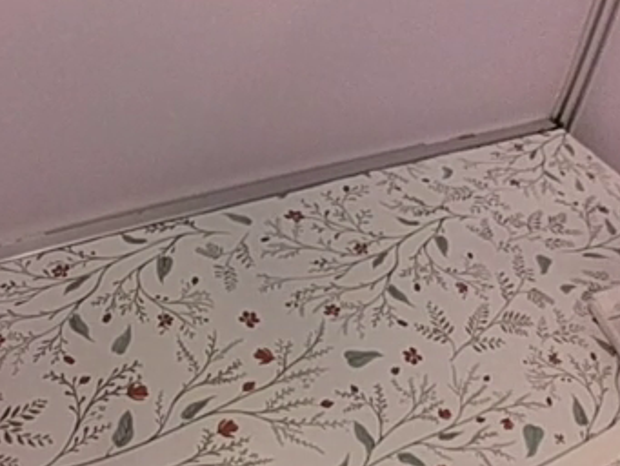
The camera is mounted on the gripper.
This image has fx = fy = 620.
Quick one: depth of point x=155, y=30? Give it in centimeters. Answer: Approximately 49.5 centimeters.
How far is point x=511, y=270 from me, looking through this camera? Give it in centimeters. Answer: Approximately 62.2 centimeters.
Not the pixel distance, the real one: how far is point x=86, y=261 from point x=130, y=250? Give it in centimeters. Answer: Approximately 4.2 centimeters.
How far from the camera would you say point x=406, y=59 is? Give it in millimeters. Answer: Approximately 676 millimeters.
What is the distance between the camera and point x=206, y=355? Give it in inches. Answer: Approximately 19.0 inches.
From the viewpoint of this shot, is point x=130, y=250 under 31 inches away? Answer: Yes.
